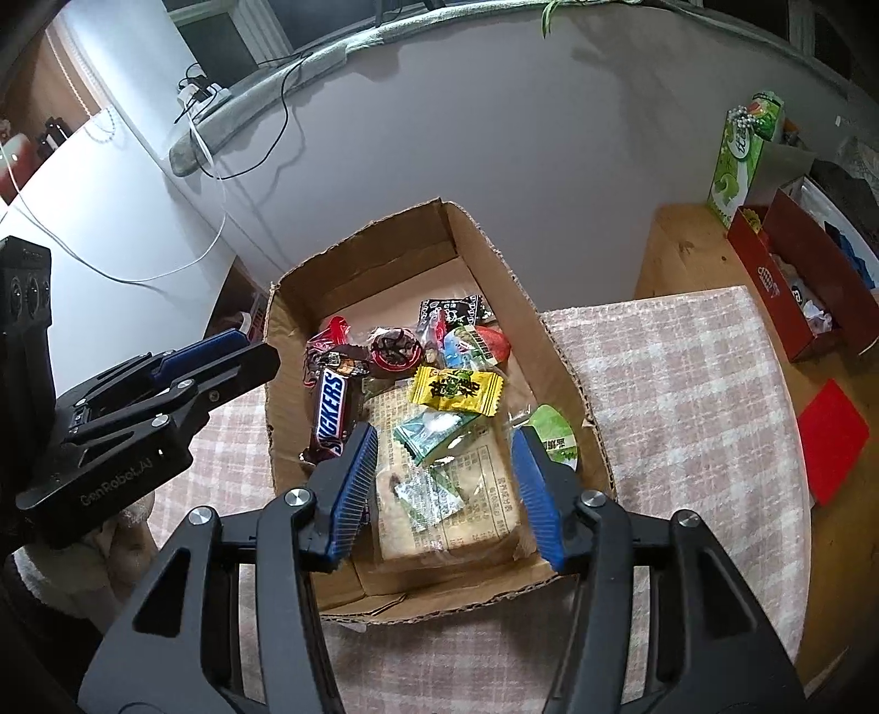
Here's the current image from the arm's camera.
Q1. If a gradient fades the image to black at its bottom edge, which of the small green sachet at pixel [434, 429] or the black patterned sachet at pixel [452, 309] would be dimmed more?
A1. The small green sachet.

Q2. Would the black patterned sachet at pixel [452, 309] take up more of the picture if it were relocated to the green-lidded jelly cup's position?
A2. Yes.

